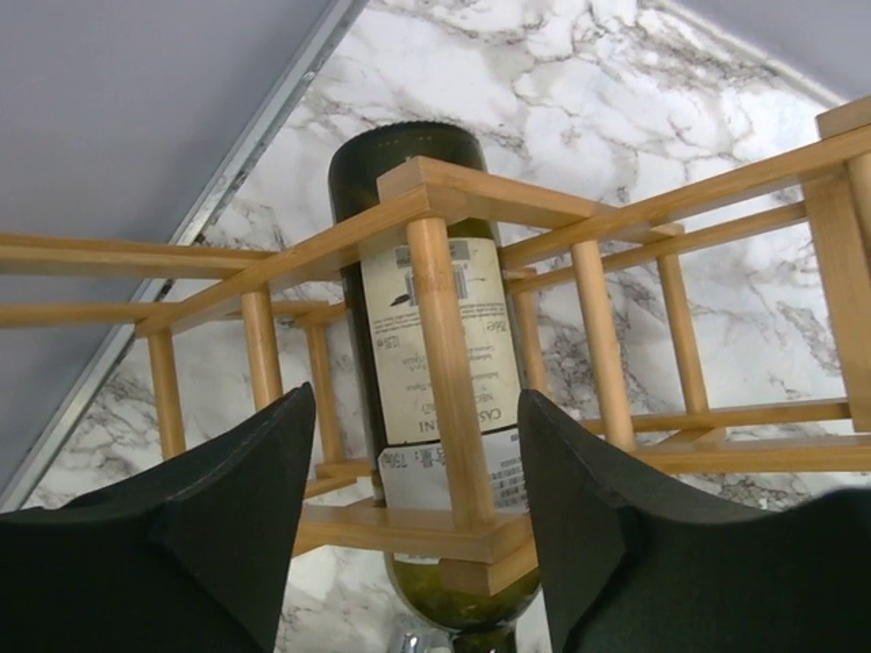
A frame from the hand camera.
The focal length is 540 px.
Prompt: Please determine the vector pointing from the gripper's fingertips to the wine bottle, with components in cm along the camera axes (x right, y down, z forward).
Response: (-0.6, 2.9, 5.9)

